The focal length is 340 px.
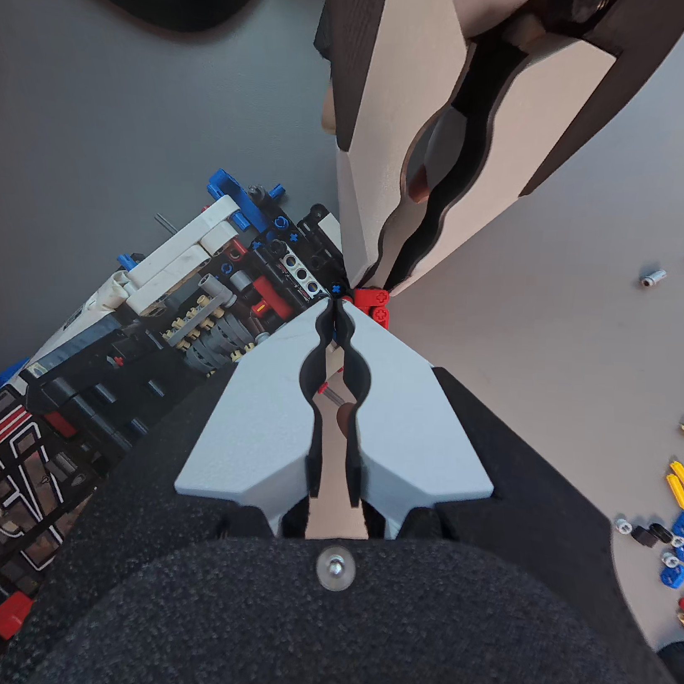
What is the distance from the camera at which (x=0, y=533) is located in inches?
5.45

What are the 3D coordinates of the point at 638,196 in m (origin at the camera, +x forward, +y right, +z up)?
(0.169, 0.149, 0.074)

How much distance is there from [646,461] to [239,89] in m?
0.30

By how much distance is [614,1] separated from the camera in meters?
0.08

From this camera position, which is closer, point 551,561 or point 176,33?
point 551,561

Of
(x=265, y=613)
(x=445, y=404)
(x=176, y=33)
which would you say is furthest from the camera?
(x=176, y=33)

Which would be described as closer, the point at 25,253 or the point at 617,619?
the point at 617,619

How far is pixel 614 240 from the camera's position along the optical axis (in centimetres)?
17.3

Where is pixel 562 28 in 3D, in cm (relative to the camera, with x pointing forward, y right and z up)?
(8.9, 6.0, 8.6)

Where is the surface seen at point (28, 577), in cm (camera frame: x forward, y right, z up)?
(14.4, -13.3, -9.9)

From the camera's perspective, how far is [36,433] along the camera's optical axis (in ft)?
0.42

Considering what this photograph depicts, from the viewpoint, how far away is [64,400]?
0.10m

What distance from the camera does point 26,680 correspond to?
1.69 inches

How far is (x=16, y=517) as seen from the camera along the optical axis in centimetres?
13.5

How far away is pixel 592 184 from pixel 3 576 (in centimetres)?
33.1

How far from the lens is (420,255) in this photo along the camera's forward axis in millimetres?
131

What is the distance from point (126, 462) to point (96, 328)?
8.3 centimetres

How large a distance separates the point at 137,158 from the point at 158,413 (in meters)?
0.14

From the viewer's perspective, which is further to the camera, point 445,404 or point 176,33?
point 176,33

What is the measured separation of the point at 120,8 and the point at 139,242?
10.9 cm

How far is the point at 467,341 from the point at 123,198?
0.20 meters

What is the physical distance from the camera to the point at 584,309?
0.18m

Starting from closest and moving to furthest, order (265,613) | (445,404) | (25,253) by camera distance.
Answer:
1. (265,613)
2. (445,404)
3. (25,253)
